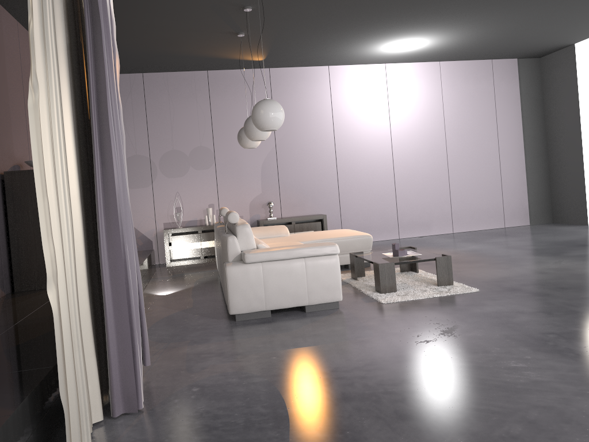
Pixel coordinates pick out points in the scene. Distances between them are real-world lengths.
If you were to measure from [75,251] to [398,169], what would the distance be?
7.01 metres

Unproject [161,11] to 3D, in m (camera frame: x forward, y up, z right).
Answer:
(5.40, 1.96, -1.41)

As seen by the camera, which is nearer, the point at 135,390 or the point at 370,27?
the point at 135,390

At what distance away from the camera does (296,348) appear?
3235mm

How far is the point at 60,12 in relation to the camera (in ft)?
7.64

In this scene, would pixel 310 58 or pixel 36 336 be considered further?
pixel 310 58

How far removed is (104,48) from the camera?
98.4 inches

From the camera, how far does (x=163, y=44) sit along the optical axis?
6547 mm

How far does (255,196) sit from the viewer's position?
8.27 metres

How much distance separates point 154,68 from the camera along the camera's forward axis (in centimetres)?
775

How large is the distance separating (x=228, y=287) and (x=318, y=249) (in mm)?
775

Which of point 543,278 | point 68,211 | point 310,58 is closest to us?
point 68,211

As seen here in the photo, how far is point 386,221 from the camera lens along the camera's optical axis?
28.5 ft

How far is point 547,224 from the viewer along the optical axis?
9.04 meters

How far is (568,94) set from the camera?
28.3ft

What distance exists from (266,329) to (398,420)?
171cm

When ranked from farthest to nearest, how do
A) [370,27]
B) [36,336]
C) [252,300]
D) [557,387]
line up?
1. [370,27]
2. [252,300]
3. [36,336]
4. [557,387]

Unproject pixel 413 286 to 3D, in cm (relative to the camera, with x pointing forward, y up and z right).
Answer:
(474, -85, 111)

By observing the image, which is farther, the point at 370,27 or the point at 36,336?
the point at 370,27

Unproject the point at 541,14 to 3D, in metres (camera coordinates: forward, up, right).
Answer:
(6.64, 2.36, 3.22)

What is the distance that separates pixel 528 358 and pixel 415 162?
6.27 metres

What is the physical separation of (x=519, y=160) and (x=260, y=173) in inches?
184

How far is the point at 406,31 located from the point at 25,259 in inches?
210
